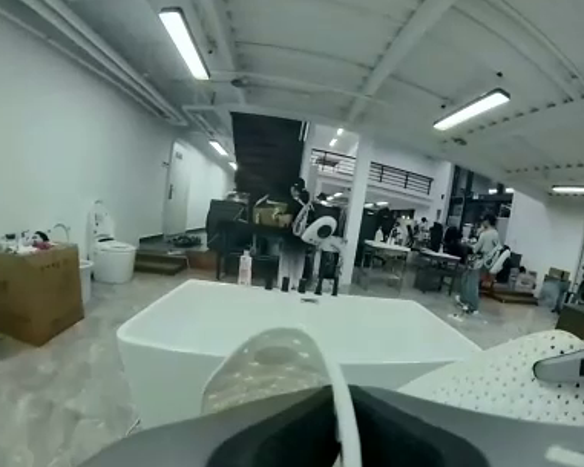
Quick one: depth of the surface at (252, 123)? Roughly 4.3m from the viewpoint.
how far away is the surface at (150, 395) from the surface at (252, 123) It comes to 4.5m.
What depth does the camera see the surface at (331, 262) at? It's about 3.4m away.
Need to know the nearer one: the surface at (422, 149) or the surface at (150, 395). The surface at (150, 395), it seems.
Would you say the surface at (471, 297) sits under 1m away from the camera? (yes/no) no
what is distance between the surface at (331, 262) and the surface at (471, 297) About 2.4m.
